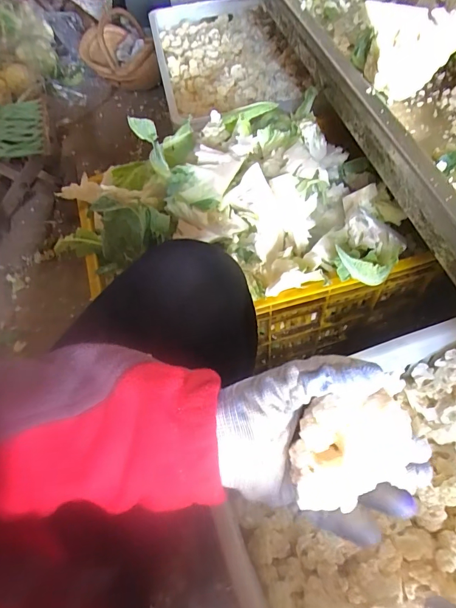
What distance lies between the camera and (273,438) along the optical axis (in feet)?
0.770

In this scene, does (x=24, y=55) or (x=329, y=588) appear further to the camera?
(x=24, y=55)

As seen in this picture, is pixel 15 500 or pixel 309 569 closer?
pixel 15 500

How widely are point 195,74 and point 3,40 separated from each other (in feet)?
2.854

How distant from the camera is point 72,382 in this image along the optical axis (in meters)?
0.258

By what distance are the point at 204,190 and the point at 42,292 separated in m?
0.533

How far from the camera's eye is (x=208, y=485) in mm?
236

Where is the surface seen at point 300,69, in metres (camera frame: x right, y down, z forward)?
(0.144, -0.466, 0.771)

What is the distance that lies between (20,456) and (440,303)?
59.3 centimetres

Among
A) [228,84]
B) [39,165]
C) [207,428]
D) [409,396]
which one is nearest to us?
[207,428]

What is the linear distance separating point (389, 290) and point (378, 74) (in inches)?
11.13

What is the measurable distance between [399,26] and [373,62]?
0.041m

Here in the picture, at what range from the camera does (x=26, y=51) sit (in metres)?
1.345

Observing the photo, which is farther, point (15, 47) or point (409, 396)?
point (15, 47)

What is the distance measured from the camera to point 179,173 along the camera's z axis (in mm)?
479

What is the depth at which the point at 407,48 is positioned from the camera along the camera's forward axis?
0.445m

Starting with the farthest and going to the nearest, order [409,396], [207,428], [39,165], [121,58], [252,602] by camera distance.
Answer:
[121,58] > [39,165] > [409,396] > [252,602] > [207,428]

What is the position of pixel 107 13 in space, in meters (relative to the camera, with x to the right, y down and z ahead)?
(-0.413, -0.998, 1.322)

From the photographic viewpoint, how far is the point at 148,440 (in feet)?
0.771

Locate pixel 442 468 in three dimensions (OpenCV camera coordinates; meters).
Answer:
(0.249, 0.190, 0.458)

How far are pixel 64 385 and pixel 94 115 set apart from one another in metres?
1.204

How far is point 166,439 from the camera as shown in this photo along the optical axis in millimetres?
234

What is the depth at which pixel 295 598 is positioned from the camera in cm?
41.7
